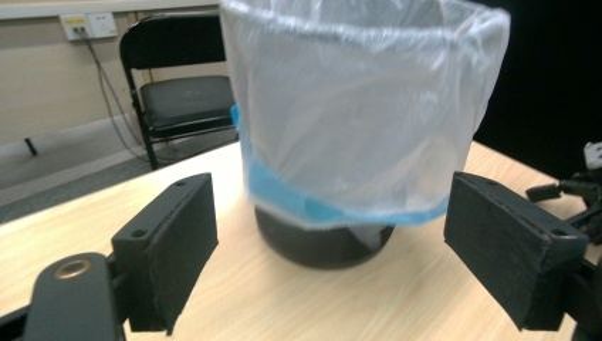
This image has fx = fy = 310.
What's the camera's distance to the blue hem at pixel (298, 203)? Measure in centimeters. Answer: 25.6
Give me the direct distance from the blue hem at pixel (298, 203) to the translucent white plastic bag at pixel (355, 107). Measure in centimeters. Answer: 9.4
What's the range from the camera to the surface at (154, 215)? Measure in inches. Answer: 2.9
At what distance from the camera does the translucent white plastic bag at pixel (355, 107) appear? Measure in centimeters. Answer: 20.7
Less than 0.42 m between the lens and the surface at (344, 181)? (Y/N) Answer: Y
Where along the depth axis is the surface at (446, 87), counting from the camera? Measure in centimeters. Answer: 20.4
